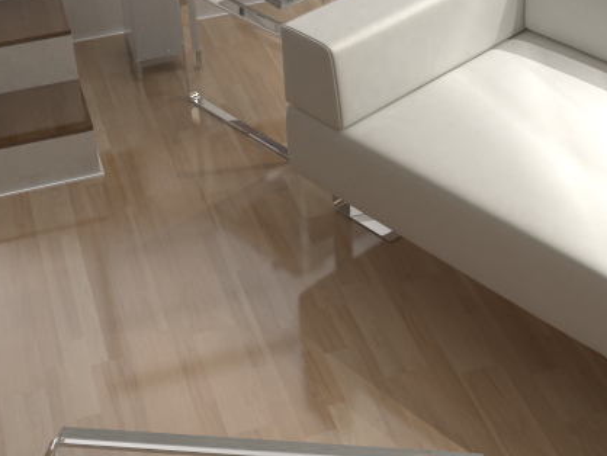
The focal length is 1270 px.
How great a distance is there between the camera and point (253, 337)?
9.21 ft

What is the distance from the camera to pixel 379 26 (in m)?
2.72

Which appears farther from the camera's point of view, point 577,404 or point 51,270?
point 51,270

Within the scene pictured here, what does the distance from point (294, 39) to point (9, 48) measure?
96 cm

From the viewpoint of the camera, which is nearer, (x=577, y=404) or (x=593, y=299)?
(x=593, y=299)

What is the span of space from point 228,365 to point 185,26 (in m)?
1.11

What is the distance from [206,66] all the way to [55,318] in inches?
44.3

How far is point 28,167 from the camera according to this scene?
3254mm

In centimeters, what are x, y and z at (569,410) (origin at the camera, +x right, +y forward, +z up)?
(53, 259, -36)

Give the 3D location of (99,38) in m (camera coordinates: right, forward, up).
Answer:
(-0.63, 3.92, 0.59)

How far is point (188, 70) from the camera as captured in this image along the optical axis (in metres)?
3.54

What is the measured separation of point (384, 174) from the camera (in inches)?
106

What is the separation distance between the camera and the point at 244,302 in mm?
2898

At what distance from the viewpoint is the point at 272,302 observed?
2.89m

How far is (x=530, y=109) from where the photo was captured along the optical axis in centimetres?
274

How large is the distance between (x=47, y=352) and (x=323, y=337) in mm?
594

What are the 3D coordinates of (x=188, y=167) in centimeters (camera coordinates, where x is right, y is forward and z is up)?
(-30, 333, 16)

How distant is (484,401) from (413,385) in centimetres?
15

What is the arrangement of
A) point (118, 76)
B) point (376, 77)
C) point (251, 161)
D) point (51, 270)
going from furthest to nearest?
point (118, 76) > point (251, 161) > point (51, 270) > point (376, 77)

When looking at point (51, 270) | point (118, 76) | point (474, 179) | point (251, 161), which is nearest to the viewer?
point (474, 179)

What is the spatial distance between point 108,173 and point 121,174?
0.12 feet

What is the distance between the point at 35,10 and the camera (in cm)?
343

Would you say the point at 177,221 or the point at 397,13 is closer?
the point at 397,13
